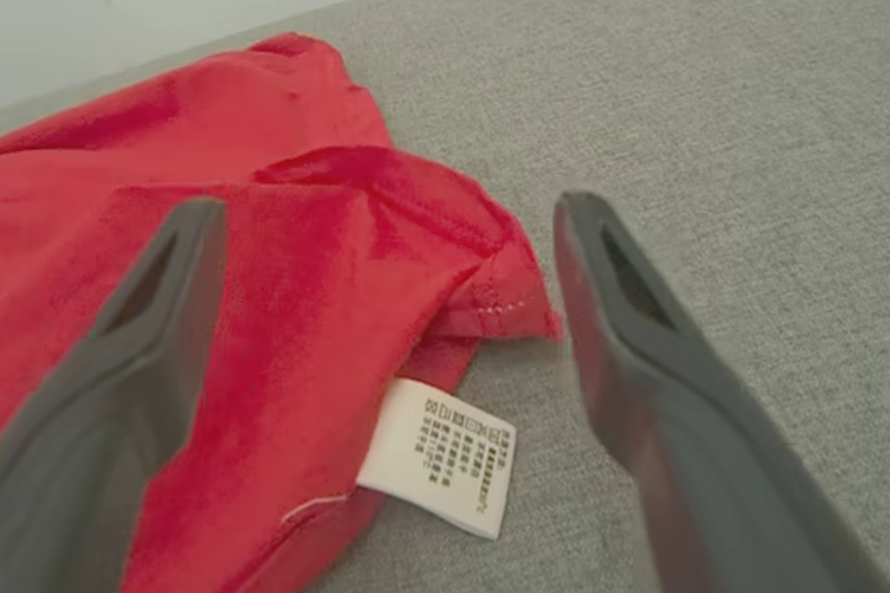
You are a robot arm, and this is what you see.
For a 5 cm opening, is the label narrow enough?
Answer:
Yes.
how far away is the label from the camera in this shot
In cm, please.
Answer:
Close to 18 cm.
